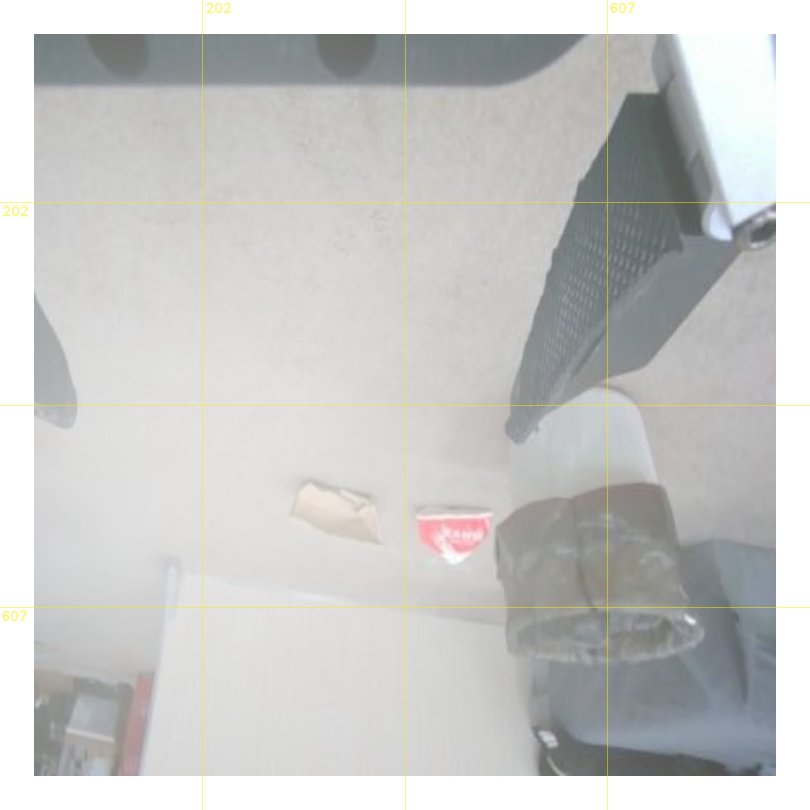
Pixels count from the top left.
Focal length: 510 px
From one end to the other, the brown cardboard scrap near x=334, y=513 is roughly 7.3in.
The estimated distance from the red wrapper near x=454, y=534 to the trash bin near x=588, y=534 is 17.8in.
